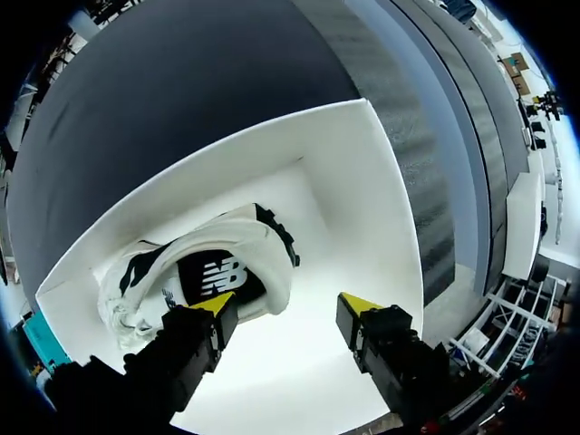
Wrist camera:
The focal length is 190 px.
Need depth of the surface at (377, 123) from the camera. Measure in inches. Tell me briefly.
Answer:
The distance from the camera to the surface at (377, 123) is 2.7 inches.
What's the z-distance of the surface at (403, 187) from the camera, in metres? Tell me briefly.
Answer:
The distance between the lens and the surface at (403, 187) is 0.073 metres.
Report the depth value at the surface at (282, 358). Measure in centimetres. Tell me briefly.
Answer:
The surface at (282, 358) has a depth from the camera of 23.1 centimetres.
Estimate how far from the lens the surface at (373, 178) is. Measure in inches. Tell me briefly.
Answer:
From the lens, the surface at (373, 178) is about 3.6 inches away.
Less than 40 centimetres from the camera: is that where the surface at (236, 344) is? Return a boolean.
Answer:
True
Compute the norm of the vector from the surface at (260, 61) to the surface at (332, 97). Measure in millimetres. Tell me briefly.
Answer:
The surface at (332, 97) lies at a distance from the surface at (260, 61) of about 108 millimetres.
